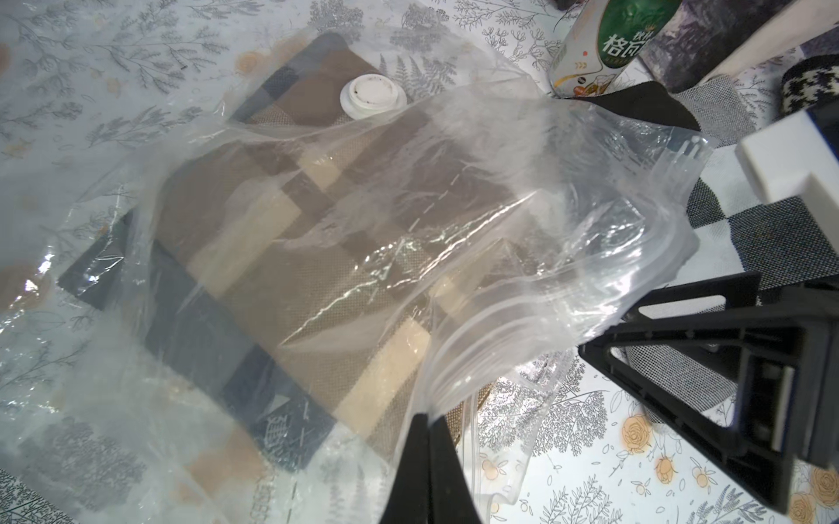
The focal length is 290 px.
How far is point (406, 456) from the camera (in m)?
0.075
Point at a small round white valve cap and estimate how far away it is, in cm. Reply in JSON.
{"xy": [371, 95], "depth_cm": 28.8}
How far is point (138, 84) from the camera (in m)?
0.279
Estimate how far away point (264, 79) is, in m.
0.294
